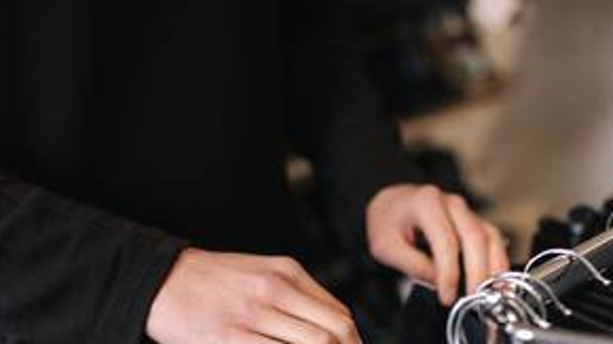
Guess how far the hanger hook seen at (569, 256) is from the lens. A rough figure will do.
~132 centimeters
